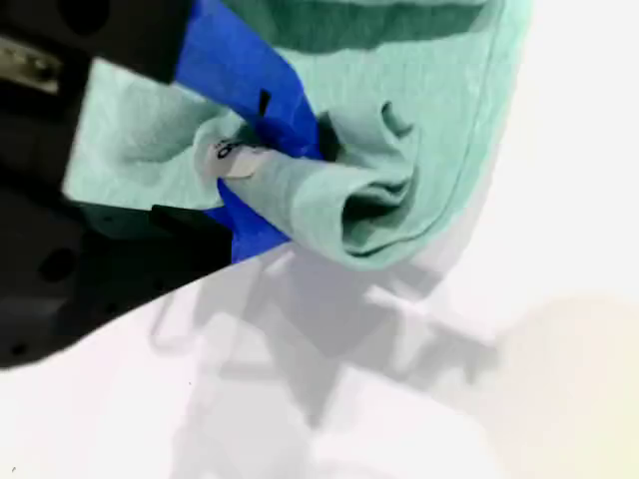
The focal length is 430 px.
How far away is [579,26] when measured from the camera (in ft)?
0.384

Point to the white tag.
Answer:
(233, 154)
